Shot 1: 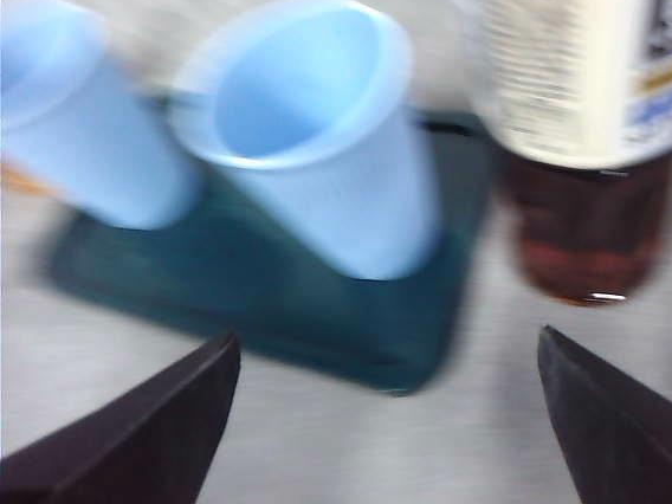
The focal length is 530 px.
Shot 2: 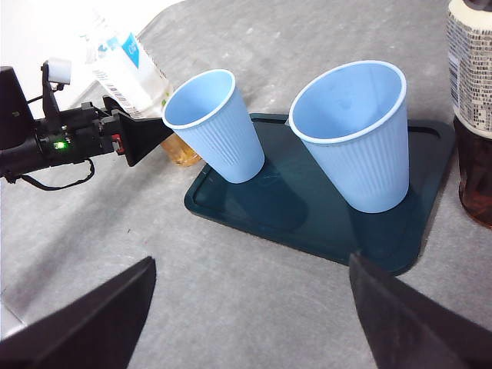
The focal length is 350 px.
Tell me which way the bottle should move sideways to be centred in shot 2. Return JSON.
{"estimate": "left"}
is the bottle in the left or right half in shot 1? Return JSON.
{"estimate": "right"}
